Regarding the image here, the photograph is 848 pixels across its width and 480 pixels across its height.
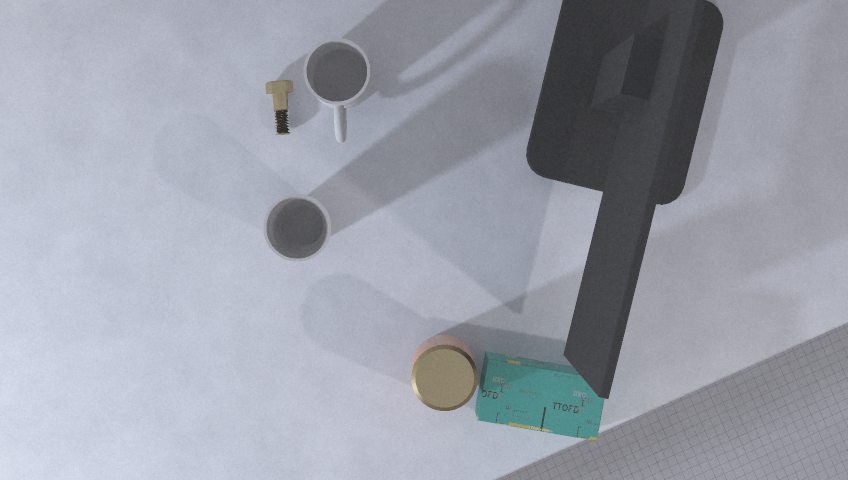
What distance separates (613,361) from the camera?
1.375 m

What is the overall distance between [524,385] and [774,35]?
455mm

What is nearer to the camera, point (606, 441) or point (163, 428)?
point (163, 428)

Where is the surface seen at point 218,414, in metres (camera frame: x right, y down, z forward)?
(-0.218, 0.185, 1.805)

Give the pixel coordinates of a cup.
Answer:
(297, 227)

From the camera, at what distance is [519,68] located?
179.4cm

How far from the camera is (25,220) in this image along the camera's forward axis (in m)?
1.798

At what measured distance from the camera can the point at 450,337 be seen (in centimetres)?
177.3

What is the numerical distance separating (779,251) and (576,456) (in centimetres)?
76.9

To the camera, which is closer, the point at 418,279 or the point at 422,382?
the point at 422,382

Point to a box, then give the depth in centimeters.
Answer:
(537, 397), 172.5 centimeters

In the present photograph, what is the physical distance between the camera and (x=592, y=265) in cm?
165.4

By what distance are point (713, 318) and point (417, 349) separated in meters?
0.315

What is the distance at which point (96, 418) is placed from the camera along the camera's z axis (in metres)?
1.805

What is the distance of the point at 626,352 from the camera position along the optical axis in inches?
70.99

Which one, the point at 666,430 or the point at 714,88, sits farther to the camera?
the point at 666,430

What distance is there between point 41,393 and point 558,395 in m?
0.546

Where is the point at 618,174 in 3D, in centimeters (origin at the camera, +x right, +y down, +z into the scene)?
(18.5, -6.2, 161.9)

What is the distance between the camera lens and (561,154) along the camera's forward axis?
5.861ft
